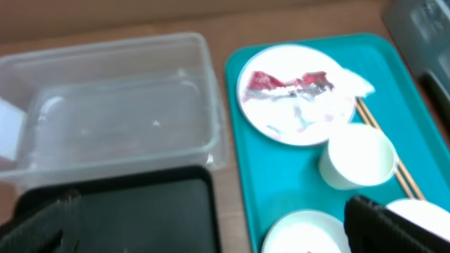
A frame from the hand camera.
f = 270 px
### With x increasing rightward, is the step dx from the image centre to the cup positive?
yes

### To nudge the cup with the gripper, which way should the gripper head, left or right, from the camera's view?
right

